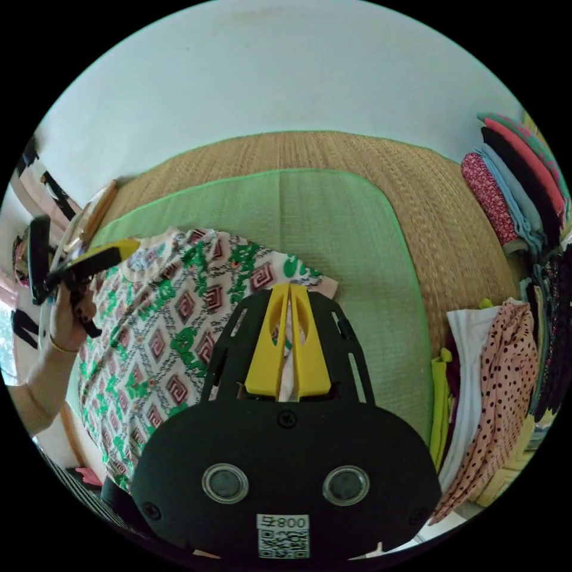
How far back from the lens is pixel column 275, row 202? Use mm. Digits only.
302
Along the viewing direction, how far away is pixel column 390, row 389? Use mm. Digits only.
186
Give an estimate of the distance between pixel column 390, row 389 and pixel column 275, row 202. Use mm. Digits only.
374
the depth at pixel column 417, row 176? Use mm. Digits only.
328
